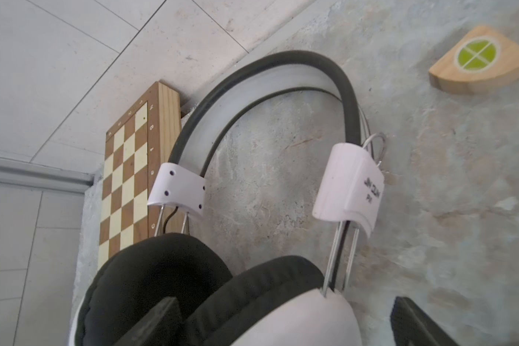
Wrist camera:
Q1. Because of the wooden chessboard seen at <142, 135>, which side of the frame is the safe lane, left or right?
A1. right

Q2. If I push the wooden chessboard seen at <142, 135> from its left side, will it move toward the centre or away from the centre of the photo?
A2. toward the centre

